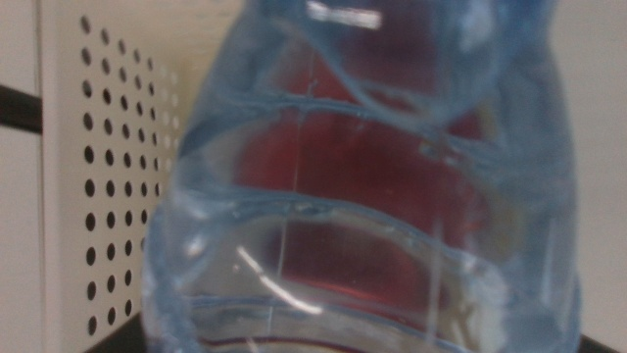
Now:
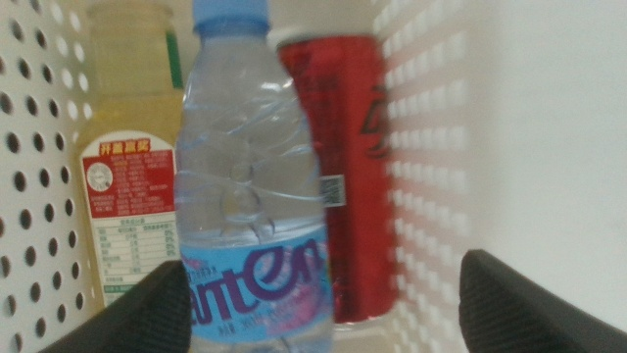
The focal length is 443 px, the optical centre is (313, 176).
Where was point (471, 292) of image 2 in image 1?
on the gripper
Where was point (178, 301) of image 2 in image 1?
on the gripper
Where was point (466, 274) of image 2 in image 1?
on the gripper
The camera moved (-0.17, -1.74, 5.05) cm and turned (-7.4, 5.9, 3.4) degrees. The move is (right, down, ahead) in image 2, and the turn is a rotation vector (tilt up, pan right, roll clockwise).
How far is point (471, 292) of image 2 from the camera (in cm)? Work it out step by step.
Match in image 1: it moves with the camera, so can't triangulate
Estimated depth ~ 11.1 cm
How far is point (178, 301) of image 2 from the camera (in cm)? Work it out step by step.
Match in image 1: it moves with the camera, so can't triangulate
Estimated depth ~ 11.0 cm
